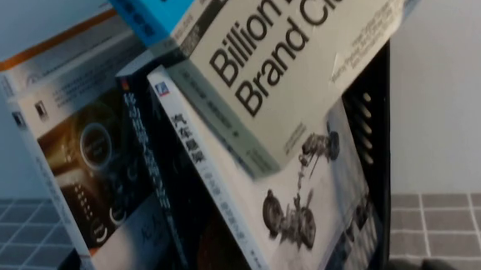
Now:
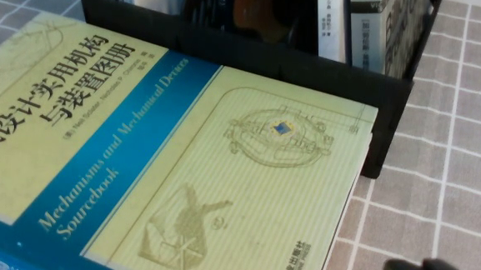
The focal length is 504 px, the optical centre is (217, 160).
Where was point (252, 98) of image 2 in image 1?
out of view
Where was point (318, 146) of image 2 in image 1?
out of view
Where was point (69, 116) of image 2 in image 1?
out of view
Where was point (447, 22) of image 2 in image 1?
[403, 216]
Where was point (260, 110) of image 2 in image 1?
out of view
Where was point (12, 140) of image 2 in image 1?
out of view
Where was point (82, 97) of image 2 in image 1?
out of view
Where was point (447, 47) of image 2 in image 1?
[410, 243]
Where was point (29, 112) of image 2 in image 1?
out of view
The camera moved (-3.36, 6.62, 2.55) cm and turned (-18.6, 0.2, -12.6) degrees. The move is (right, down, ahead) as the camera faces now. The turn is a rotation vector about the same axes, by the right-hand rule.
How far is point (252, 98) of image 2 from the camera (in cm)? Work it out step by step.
In image 1: out of view, so can't triangulate
Estimated depth: about 34.0 cm
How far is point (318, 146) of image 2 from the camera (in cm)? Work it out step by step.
In image 1: out of view, so can't triangulate
Estimated depth: about 31.4 cm
